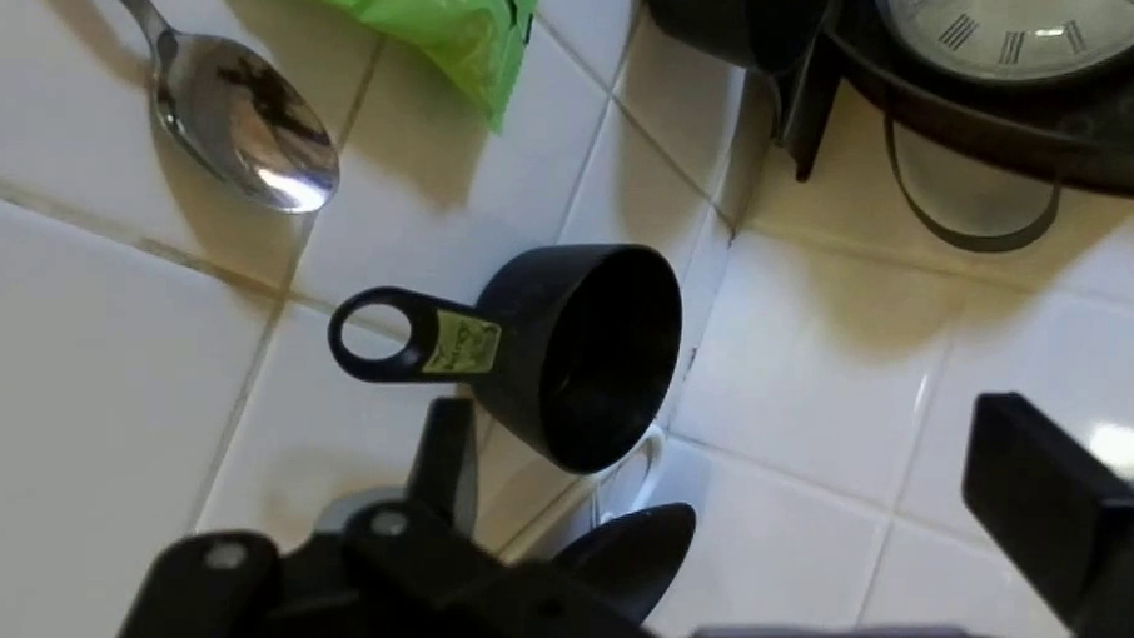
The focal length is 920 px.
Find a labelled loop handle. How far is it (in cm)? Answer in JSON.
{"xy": [454, 340], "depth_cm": 24.1}
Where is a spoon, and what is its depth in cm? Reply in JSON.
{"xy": [243, 124], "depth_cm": 20.0}
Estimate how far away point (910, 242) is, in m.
0.423
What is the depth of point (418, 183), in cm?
26.8
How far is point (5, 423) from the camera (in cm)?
18.8
